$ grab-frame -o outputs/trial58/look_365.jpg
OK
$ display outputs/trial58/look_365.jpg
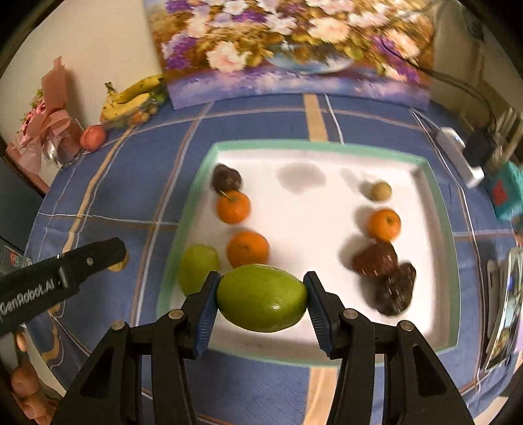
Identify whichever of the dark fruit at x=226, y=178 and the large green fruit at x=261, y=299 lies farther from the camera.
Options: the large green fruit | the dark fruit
the dark fruit
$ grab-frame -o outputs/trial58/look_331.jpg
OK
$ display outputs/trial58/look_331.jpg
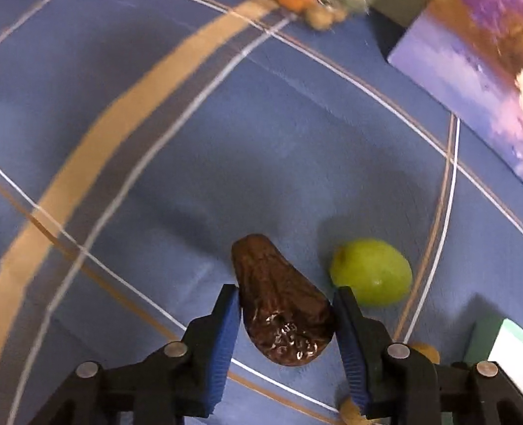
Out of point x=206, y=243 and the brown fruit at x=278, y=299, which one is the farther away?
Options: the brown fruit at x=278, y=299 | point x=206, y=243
point x=206, y=243
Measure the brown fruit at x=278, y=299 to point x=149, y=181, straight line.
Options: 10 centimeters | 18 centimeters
10 centimeters
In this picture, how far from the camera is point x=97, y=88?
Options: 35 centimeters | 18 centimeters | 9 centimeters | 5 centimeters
18 centimeters
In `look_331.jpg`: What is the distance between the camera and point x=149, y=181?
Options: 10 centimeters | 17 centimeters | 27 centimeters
17 centimeters
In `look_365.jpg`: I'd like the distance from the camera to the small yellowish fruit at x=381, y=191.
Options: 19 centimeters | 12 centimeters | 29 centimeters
19 centimeters
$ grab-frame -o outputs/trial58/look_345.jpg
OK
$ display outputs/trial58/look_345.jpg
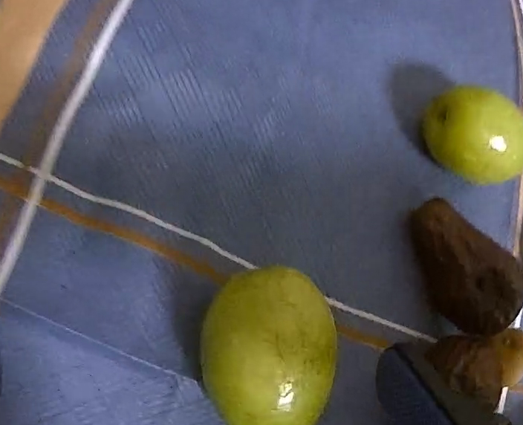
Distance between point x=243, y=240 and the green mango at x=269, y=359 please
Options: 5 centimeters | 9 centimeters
5 centimeters
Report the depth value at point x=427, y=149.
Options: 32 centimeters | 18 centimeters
18 centimeters
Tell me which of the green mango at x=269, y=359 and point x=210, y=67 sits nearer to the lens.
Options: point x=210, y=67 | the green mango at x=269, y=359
the green mango at x=269, y=359
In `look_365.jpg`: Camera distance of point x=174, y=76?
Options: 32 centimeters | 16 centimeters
32 centimeters
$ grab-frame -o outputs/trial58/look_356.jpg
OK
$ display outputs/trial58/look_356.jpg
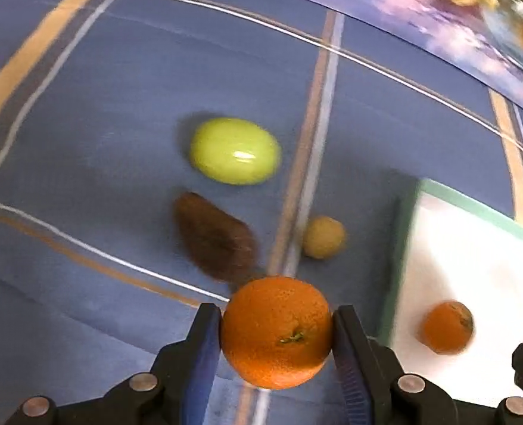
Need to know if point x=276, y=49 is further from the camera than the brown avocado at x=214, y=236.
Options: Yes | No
Yes
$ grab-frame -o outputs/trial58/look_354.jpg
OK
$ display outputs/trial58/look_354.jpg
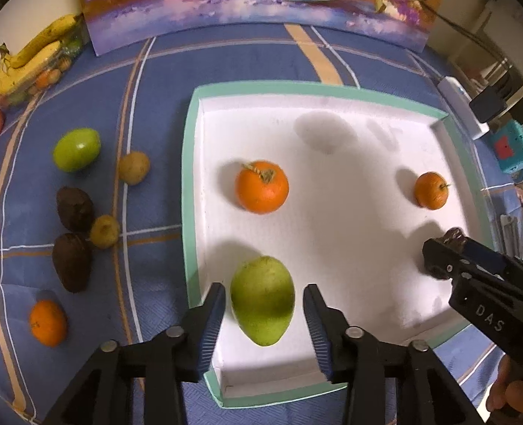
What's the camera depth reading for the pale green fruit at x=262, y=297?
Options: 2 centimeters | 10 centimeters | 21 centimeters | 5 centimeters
10 centimeters
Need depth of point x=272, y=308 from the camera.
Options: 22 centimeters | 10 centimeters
10 centimeters
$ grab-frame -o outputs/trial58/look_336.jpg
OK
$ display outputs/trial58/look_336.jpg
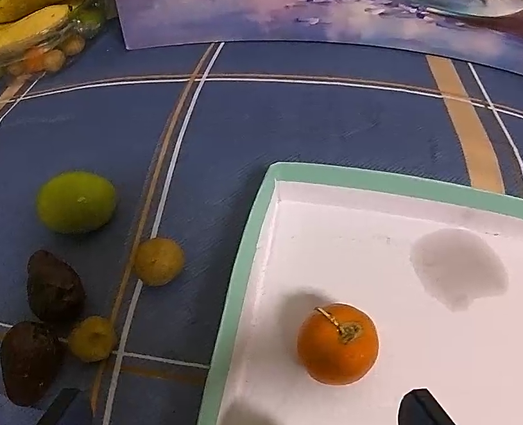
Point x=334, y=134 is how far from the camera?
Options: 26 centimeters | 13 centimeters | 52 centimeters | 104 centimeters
26 centimeters
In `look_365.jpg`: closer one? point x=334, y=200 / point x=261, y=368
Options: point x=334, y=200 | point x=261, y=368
point x=261, y=368
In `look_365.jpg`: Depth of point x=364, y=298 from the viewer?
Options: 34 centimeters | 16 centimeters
16 centimeters
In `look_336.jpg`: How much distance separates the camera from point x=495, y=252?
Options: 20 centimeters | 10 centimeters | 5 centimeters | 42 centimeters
20 centimeters
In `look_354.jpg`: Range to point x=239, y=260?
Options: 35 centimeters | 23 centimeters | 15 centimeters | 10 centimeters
15 centimeters
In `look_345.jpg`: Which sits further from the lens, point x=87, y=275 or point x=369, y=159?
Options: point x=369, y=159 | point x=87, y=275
point x=369, y=159
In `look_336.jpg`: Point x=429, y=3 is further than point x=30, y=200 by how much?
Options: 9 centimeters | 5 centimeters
5 centimeters
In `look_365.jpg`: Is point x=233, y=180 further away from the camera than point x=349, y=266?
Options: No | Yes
Yes
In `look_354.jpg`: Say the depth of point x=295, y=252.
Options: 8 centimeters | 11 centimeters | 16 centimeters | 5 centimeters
16 centimeters
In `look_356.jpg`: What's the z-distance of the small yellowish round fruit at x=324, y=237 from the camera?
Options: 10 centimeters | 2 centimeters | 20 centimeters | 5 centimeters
20 centimeters
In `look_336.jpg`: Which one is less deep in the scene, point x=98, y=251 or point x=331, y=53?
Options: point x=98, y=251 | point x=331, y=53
point x=98, y=251
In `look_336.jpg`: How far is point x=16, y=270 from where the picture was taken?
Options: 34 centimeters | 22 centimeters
22 centimeters
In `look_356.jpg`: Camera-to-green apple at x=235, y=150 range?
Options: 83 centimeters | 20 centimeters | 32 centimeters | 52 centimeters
20 centimeters
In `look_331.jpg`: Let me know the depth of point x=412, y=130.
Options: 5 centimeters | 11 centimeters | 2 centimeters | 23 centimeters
23 centimeters
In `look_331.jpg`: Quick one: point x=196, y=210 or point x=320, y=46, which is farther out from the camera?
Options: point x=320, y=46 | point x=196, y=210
point x=320, y=46
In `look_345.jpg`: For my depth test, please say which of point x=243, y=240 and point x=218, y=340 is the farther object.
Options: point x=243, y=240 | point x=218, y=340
point x=243, y=240
